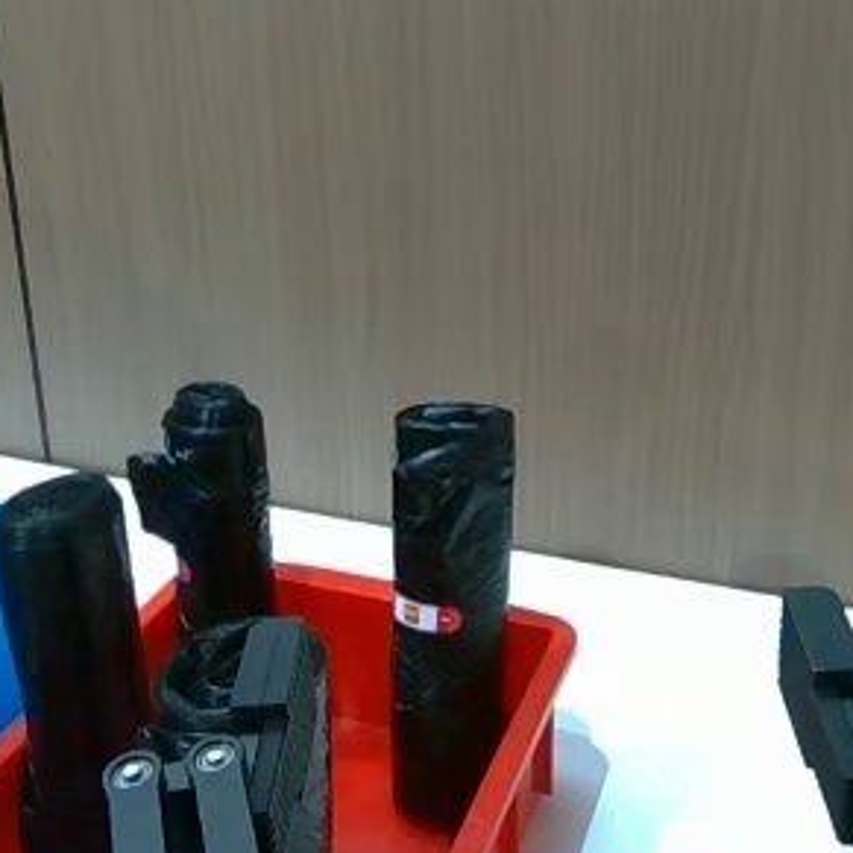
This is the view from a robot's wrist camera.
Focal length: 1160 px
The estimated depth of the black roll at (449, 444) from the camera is 41.8 centimeters.
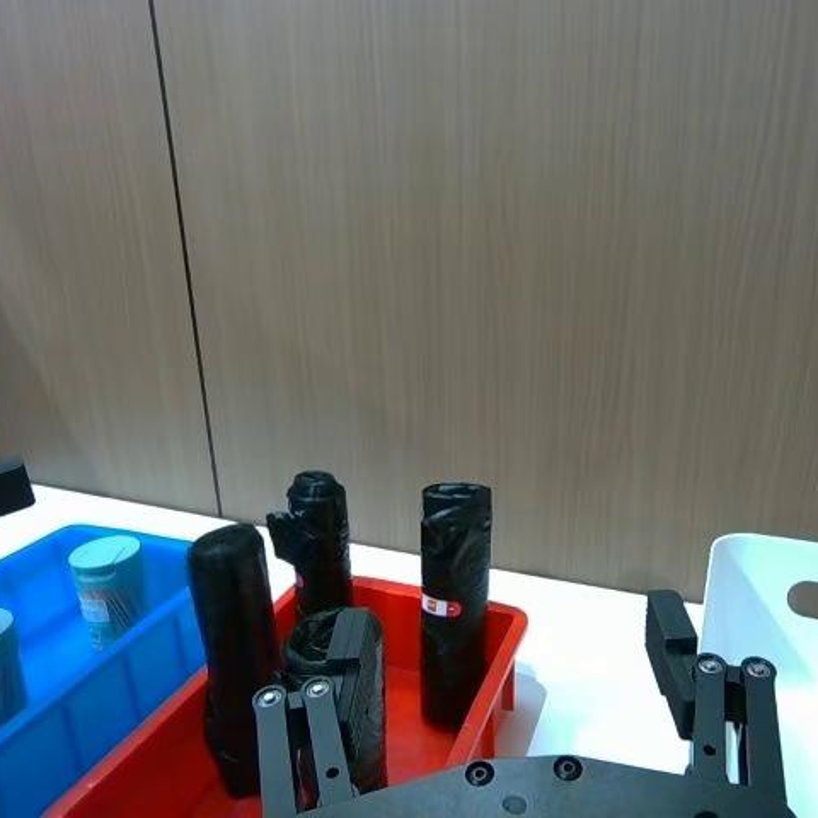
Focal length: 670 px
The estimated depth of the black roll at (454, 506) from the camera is 41.8 centimeters.
